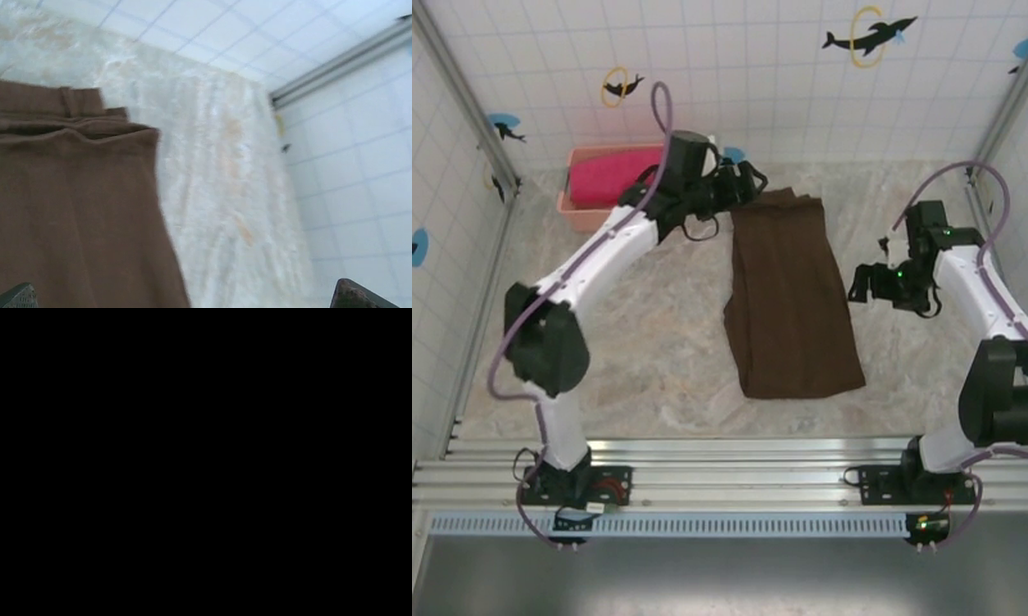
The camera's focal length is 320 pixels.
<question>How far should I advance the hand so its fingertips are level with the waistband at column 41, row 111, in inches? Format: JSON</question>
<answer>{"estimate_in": 9.6}</answer>
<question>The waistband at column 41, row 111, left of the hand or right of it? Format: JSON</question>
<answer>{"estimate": "left"}</answer>
